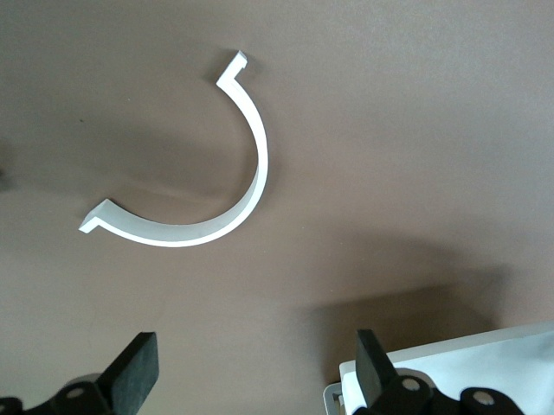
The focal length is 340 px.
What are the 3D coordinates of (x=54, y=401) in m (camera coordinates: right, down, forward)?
(-0.068, 0.057, 0.100)

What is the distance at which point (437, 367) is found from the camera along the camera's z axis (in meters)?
0.301

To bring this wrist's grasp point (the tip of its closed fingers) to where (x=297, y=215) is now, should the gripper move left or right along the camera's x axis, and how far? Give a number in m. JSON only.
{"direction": "right", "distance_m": 0.027}

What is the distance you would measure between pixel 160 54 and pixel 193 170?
0.297ft

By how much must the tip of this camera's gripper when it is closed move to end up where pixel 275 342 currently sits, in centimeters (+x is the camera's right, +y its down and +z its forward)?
(0.5, 9.6, 23.9)

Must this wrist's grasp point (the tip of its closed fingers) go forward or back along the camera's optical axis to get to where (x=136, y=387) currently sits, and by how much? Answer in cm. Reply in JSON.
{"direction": "back", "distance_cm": 3.6}

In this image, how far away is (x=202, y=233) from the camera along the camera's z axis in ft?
0.969

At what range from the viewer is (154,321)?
367mm

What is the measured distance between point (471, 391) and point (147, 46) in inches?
10.25

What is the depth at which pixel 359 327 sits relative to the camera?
40.0cm

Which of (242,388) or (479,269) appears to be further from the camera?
(242,388)

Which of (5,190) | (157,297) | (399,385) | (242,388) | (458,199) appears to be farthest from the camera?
(242,388)

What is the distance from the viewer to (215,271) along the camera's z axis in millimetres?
338

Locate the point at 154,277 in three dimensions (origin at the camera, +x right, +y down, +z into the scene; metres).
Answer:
(-0.126, 0.066, 0.336)

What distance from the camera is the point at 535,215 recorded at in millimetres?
335

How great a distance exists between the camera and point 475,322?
0.413 meters

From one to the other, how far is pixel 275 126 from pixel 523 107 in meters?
0.206

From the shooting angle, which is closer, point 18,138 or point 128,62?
point 128,62

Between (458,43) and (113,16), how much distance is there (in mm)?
244

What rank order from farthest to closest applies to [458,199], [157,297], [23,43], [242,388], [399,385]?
[242,388] > [157,297] > [458,199] > [23,43] > [399,385]

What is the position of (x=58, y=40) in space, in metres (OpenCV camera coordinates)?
(-0.149, -0.116, 0.224)

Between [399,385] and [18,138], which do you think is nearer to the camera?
[399,385]

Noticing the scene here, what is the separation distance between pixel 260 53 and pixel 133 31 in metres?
0.086

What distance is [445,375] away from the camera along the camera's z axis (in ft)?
1.009

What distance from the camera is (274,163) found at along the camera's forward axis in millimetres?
283

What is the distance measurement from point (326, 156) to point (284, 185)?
4.4 centimetres

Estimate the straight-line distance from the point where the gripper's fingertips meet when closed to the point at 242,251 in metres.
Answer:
0.167
